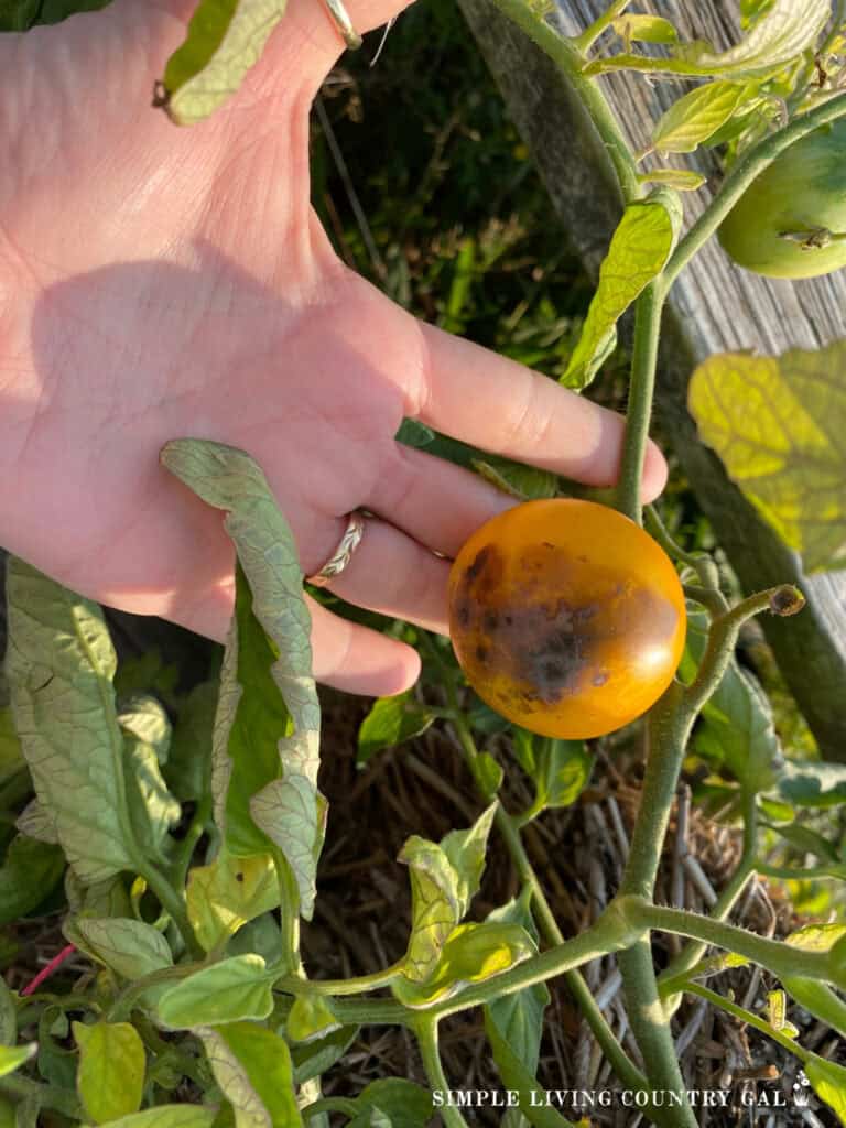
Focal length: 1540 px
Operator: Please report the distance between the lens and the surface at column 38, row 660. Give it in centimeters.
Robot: 37.4 cm from the camera.
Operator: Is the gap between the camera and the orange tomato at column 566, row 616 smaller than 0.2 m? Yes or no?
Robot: No
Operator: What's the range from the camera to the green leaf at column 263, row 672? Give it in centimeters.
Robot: The depth is 32.3 cm.
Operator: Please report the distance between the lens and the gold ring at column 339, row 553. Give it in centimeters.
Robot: Somewhere near 41.3 cm.
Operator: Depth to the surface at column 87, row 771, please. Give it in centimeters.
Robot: 36.2 cm from the camera.
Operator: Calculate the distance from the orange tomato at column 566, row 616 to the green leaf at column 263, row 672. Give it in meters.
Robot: Somewhere around 0.069 m.
